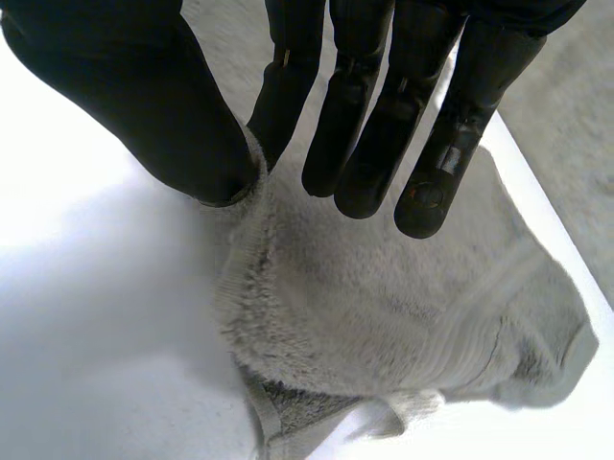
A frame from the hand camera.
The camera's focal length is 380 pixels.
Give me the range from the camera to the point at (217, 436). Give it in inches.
6.0 inches
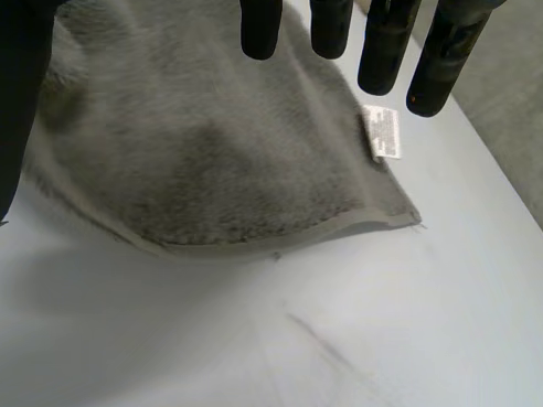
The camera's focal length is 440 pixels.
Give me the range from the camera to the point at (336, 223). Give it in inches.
10.6 inches
